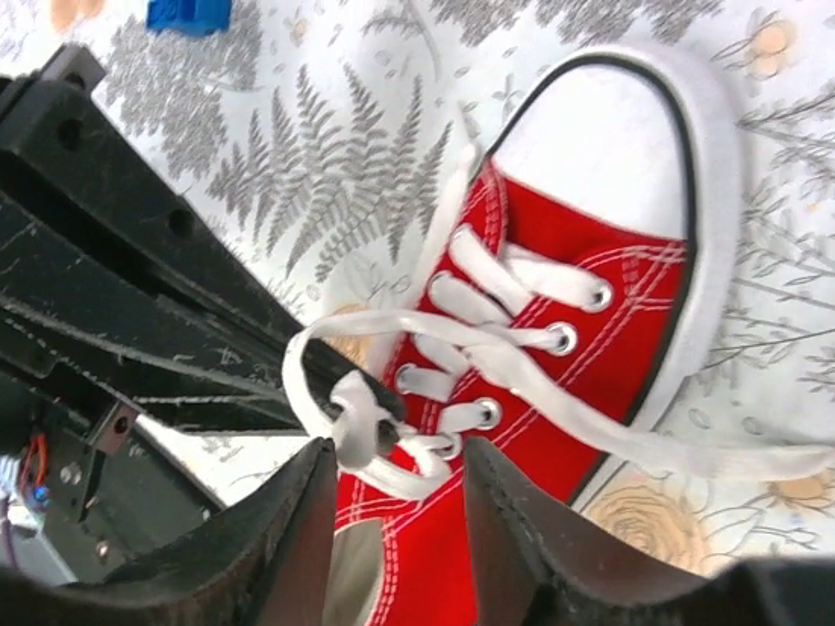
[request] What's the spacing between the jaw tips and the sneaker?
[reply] 0.066 metres
